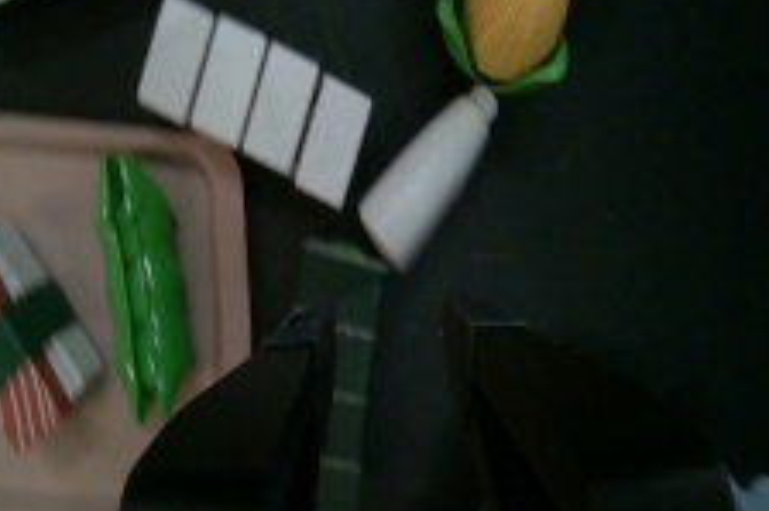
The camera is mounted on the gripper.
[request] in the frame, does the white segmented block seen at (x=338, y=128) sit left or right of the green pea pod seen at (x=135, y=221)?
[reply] Right
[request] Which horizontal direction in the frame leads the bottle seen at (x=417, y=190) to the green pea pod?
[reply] Left
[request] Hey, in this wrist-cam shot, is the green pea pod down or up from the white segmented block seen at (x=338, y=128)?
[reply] Down
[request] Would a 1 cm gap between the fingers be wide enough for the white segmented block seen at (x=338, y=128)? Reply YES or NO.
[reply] NO
